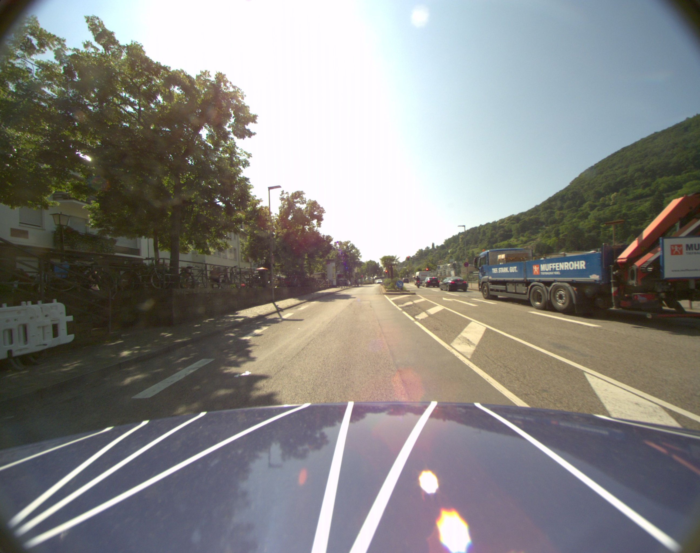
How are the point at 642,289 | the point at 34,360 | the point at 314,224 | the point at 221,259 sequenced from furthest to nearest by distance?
the point at 221,259 → the point at 314,224 → the point at 642,289 → the point at 34,360

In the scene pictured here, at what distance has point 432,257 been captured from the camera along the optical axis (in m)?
61.9

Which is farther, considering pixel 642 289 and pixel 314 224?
pixel 314 224

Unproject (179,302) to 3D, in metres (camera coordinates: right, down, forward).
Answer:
(-5.78, 0.76, 8.25)

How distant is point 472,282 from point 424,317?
3143 cm

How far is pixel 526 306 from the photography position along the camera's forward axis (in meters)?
12.2

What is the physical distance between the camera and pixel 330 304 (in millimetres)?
15102

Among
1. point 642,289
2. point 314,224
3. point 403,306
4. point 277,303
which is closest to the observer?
point 642,289

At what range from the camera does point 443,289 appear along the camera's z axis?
25.5m

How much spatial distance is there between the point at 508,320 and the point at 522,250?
8.48 metres

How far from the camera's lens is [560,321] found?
8.43 m

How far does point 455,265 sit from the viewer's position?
44384mm

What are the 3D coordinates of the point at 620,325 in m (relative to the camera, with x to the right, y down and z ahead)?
(8.13, 1.40, 7.43)

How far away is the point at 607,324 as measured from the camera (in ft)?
25.2

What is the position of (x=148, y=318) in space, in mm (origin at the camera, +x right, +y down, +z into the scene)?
(-6564, 1282, 7967)

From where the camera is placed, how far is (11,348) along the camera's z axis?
13.5 ft

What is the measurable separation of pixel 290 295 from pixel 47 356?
13.9 m

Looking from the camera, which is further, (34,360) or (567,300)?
(567,300)

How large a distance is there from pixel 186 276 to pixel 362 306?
8.45 m

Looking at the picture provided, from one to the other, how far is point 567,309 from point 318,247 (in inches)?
727

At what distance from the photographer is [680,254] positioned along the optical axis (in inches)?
225

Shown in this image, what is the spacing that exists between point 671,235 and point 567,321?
135 inches

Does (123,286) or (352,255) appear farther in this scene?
(352,255)
